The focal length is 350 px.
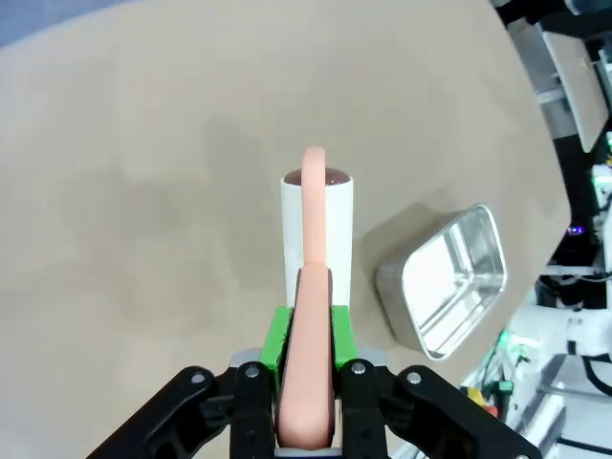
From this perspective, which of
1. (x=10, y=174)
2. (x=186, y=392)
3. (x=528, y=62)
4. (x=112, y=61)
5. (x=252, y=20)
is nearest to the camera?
(x=186, y=392)

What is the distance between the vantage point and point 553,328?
65.1 cm

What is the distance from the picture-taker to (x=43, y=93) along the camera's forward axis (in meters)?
0.222

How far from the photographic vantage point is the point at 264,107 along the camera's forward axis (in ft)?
1.059

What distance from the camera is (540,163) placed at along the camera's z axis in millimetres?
621

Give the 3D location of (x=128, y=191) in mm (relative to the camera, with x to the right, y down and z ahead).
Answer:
(-145, -35, 259)

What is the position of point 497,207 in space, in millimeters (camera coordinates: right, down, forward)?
(315, -45, 508)

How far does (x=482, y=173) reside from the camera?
49.2cm

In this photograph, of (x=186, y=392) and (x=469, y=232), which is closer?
(x=186, y=392)

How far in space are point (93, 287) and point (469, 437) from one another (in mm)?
270

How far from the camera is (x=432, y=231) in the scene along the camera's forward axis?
389 mm

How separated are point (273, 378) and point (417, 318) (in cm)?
33.0

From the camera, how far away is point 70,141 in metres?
0.236

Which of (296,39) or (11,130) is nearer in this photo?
(11,130)

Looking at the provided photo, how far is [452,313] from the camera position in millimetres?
405

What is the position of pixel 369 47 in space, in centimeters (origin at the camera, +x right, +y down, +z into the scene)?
(8.3, -24.1, 39.8)

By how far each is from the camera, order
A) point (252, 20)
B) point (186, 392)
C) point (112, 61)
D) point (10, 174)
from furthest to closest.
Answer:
point (252, 20) → point (112, 61) → point (10, 174) → point (186, 392)

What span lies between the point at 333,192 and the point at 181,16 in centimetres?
25.8

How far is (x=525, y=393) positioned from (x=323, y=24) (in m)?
1.069

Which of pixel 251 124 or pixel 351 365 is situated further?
pixel 251 124

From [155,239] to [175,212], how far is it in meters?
0.028

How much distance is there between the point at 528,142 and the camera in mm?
599

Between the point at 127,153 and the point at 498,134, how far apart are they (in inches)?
22.64
